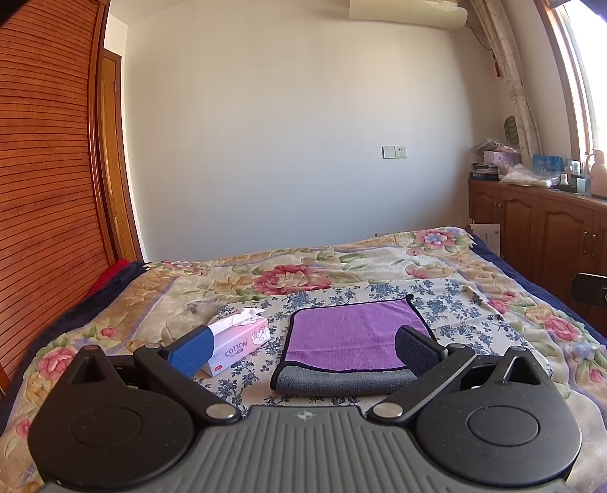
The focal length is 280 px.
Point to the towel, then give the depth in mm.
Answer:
[353,334], 557 mm

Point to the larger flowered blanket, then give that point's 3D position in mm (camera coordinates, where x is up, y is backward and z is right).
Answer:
[288, 277], at (-50, -979, -62)

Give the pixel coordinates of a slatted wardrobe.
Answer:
(42,190)

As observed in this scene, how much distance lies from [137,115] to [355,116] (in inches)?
63.76

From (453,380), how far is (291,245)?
6.319 feet

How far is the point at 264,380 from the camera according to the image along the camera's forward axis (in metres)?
0.45

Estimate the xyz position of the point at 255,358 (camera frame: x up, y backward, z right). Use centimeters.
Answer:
(-18.4, -51.7, -9.9)

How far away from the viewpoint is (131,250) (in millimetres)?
1803

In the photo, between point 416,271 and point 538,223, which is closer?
point 416,271

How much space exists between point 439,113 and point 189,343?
7.120 ft

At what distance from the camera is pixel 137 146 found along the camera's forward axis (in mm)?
1726

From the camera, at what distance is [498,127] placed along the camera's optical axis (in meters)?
1.66

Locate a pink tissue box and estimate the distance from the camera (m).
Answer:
(243, 338), 0.513 m

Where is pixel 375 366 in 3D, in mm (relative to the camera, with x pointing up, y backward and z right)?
(-177, -452, 117)

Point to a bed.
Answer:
[474,258]

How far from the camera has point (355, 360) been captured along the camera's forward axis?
47.4 centimetres

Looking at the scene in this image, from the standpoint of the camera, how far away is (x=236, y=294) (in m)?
0.89

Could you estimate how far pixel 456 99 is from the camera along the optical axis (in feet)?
5.33

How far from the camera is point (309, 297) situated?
2.498ft

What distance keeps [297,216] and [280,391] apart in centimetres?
160.8

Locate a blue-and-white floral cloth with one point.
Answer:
[455, 307]

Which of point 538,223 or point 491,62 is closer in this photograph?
point 538,223

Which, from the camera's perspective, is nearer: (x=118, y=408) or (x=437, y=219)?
(x=118, y=408)
